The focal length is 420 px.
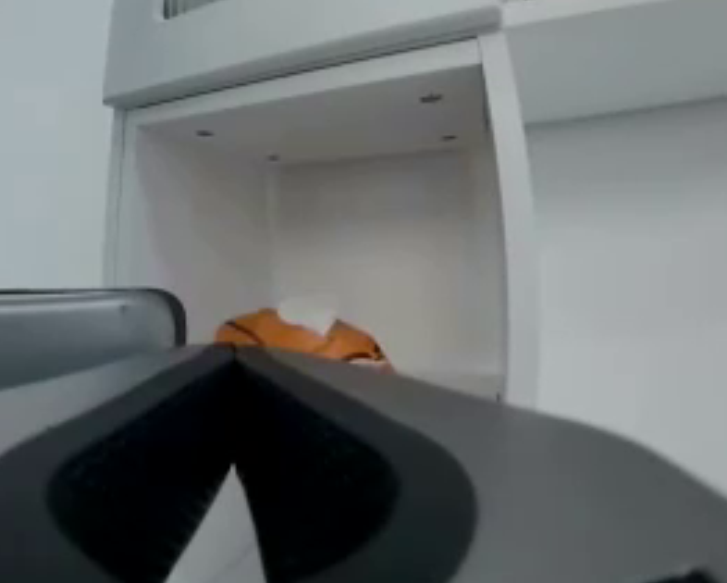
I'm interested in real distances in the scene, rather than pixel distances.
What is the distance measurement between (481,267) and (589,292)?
4.39 inches

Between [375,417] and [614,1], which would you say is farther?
[614,1]

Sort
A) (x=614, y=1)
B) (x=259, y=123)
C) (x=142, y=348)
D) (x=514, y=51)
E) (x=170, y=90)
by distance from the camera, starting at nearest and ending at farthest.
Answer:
(x=142, y=348), (x=614, y=1), (x=514, y=51), (x=170, y=90), (x=259, y=123)

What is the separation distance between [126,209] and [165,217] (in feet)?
0.124

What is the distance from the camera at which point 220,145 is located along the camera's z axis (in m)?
0.345

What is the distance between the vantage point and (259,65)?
8.83 inches

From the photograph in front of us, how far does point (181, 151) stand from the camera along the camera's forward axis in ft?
1.063

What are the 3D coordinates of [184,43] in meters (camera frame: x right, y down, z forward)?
(-0.119, -0.167, 0.233)

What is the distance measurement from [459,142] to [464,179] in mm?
44

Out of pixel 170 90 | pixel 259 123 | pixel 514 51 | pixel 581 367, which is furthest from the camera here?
pixel 581 367

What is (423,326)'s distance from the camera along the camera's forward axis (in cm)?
46.2

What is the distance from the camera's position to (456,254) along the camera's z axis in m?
0.443

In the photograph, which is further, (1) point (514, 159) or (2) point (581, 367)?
(2) point (581, 367)

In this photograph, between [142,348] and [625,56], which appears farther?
[625,56]

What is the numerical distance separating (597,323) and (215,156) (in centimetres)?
41.1

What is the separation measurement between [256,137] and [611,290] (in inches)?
14.61

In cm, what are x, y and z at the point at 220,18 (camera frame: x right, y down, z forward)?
(-8.9, -17.7, 22.3)

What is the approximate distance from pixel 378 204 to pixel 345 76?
23.8 centimetres

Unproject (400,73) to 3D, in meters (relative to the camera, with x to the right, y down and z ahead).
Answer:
(0.026, -0.117, 0.216)

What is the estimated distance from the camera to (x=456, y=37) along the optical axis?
0.661 feet

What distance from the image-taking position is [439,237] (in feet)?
1.462

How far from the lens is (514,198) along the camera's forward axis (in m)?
0.209

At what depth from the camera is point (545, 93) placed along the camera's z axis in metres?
0.312
